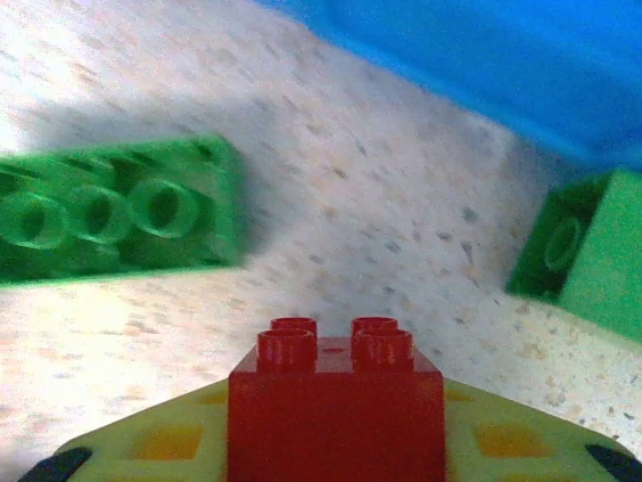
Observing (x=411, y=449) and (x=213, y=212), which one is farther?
(x=213, y=212)

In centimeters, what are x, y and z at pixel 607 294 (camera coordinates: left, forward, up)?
(-5.8, 8.9, -1.1)

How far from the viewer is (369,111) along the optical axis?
0.12 meters

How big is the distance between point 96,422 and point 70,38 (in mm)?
110

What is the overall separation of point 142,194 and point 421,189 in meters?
0.07

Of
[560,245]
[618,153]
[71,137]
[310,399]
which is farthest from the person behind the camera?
[71,137]

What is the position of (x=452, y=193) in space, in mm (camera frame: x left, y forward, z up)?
(-36, 122, 13)

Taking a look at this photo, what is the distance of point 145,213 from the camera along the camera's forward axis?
0.349 ft

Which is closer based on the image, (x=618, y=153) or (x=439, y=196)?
(x=618, y=153)

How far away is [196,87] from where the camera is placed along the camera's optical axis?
127mm

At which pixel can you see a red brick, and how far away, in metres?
(335, 413), 0.059 metres

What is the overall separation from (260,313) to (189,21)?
8.6cm

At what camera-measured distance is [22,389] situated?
0.13 m

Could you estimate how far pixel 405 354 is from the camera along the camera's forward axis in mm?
63

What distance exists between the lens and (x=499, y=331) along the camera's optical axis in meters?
0.12

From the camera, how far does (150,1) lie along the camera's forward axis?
0.422 ft

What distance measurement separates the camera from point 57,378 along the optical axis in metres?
0.13

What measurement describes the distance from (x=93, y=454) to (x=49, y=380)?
78mm
